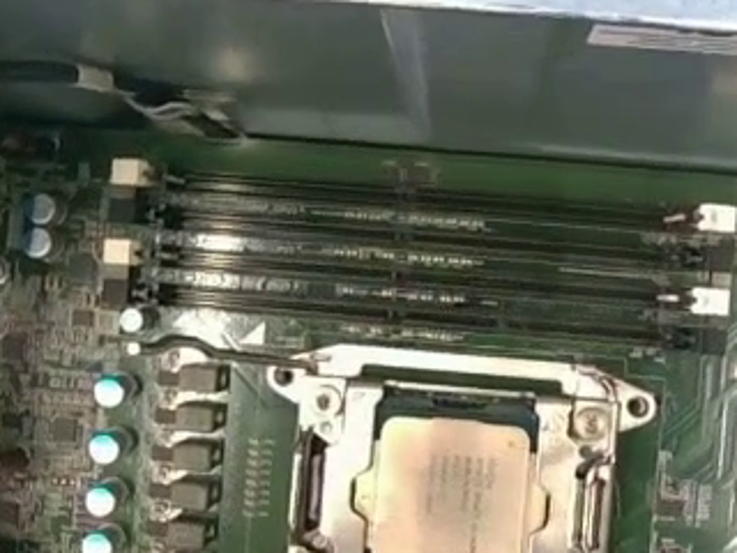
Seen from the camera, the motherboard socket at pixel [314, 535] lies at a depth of 9.6 inches.
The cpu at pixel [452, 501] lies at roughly 9.2 inches from the camera.
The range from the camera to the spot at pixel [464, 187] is 9.6 inches.
